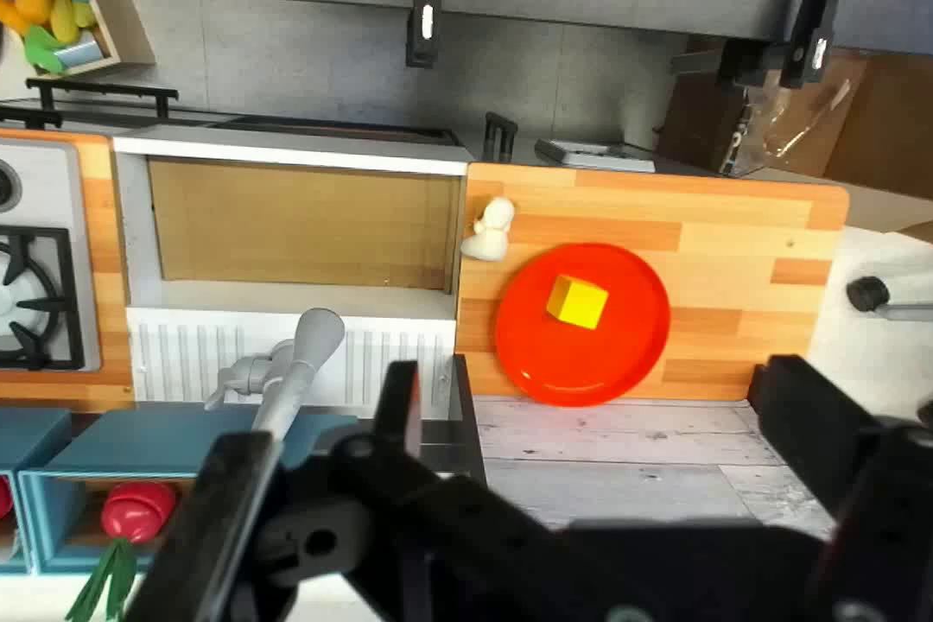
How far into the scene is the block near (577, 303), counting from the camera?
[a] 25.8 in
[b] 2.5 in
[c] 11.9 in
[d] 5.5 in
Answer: [a] 25.8 in
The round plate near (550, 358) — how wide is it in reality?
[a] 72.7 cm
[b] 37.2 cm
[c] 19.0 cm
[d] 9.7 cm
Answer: [c] 19.0 cm
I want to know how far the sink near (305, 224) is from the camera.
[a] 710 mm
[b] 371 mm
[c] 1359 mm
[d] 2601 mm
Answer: [a] 710 mm
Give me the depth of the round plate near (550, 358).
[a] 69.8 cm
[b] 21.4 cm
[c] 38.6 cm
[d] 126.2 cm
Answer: [a] 69.8 cm
